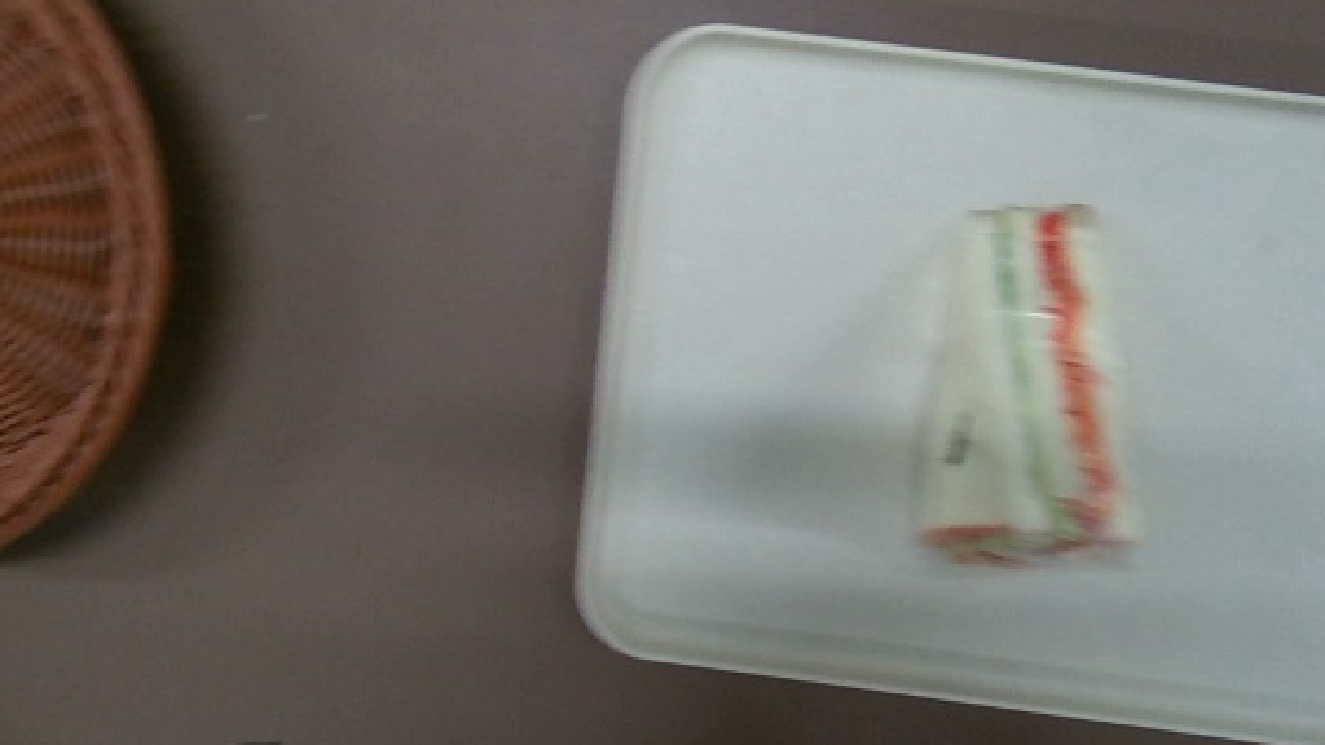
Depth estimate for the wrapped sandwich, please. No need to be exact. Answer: ~16 in
